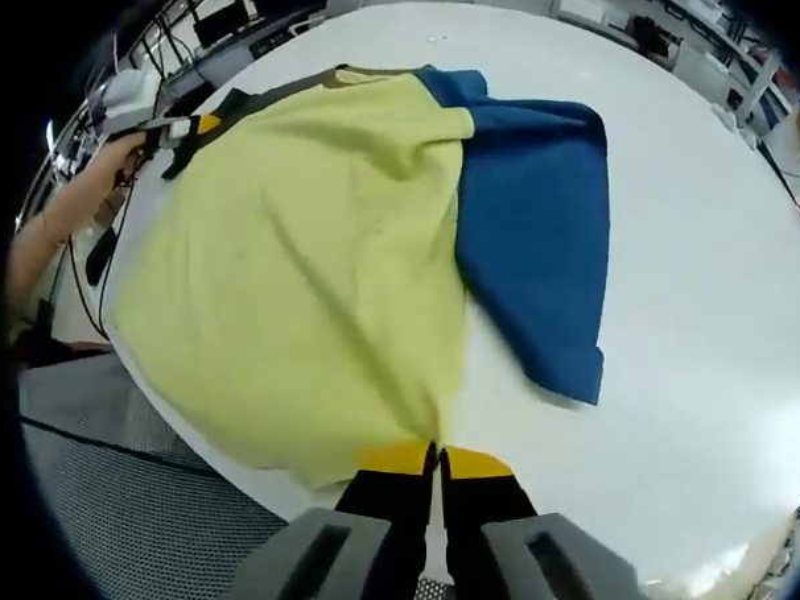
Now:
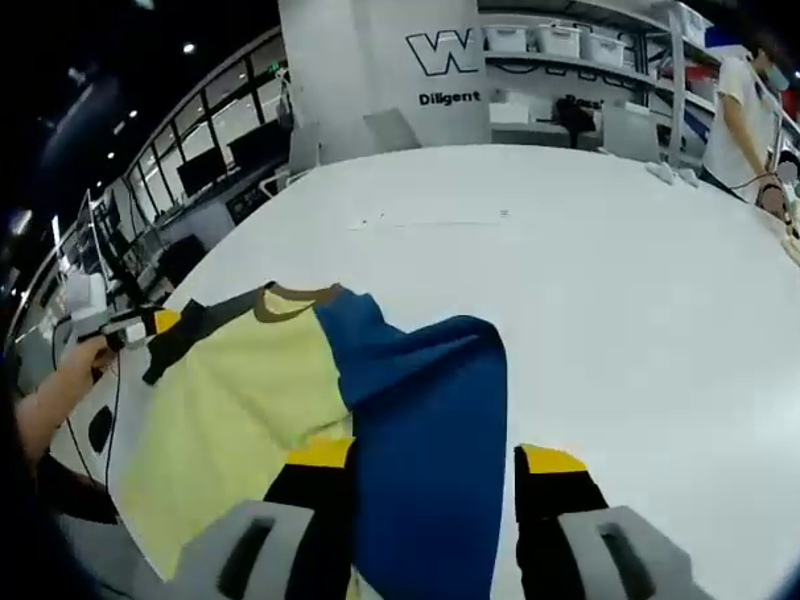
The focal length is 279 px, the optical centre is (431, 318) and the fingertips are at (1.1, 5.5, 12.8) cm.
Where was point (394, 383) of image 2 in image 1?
[506, 128]
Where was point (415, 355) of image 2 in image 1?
[528, 114]
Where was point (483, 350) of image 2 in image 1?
[586, 137]
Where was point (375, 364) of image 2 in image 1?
[492, 108]
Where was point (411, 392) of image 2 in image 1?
[518, 145]
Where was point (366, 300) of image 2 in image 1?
[467, 74]
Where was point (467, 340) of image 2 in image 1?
[575, 123]
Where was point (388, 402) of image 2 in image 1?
[497, 145]
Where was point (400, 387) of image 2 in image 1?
[511, 135]
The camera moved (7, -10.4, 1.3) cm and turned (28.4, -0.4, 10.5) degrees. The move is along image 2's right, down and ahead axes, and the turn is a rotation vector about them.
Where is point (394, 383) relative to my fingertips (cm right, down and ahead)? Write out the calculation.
In image 1: (506, 128)
Lens distortion: too large to triangulate
Depth ≈ 19.8 cm
Right of the camera = (x - centre x) × depth / focal length = (394 - 431) × 19.8 / 279 = -2.6 cm
Down from the camera = (y - centre y) × depth / focal length = (383 - 318) × 19.8 / 279 = 4.6 cm
From the fingertips = (right, down, depth) - fingertips = (-2.6, 4.6, 19.8) - (1.1, 5.5, 12.8) = (-3.7, -0.9, 7.0) cm
Would the fingertips close on that exact spot? no
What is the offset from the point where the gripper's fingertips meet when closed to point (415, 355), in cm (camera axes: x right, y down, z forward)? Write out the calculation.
In image 1: (528, 114)
Lens distortion: too large to triangulate
Depth ≈ 21.4 cm
Right of the camera = (x - centre x) × depth / focal length = (415 - 431) × 21.4 / 279 = -1.2 cm
Down from the camera = (y - centre y) × depth / focal length = (355 - 318) × 21.4 / 279 = 2.8 cm
From the fingertips = (right, down, depth) - fingertips = (-1.2, 2.8, 21.4) - (1.1, 5.5, 12.8) = (-2.3, -2.7, 8.6) cm
Would the fingertips close on that exact spot? no
